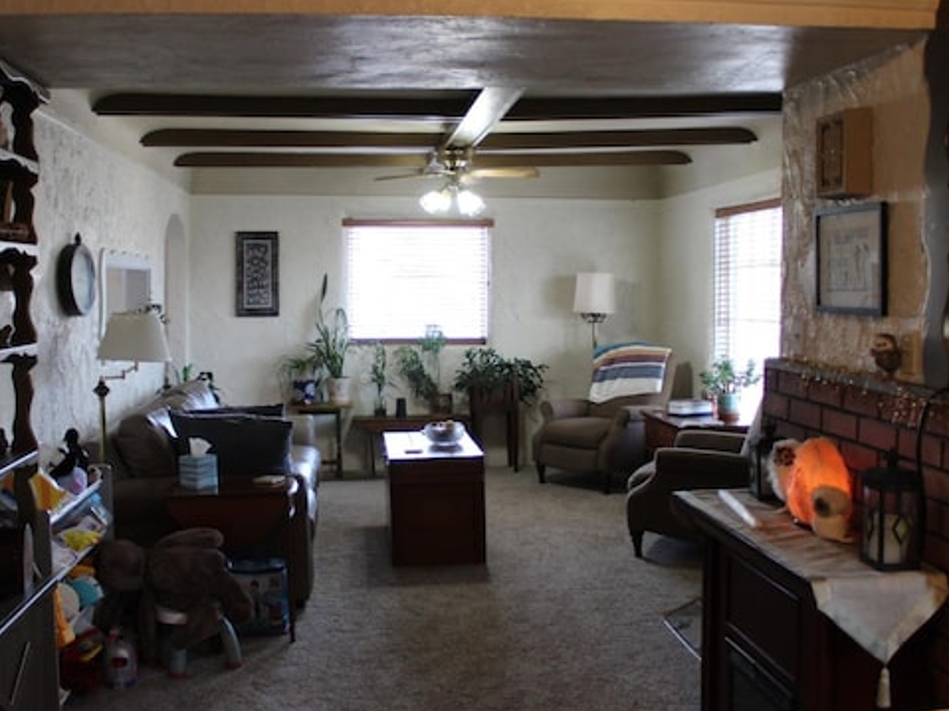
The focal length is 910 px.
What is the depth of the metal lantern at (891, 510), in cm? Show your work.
Opposite edges: (891, 450), (891, 570)
Actual span ≈ 27.2 cm
Span in the image = 570 − 450 = 120 px
Distance from the camera = focal length × actual span / span in the image = 910 × 27.2 / 120 = 206.3 cm
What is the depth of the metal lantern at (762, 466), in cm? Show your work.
Opposite edges: (763, 421), (765, 501)
Actual span ≈ 22.9 cm
Span in the image = √((765 − 763)² + (501 − 421)²) = 80 px
Distance from the camera = focal length × actual span / span in the image = 910 × 22.9 / 80 = 260.5 cm
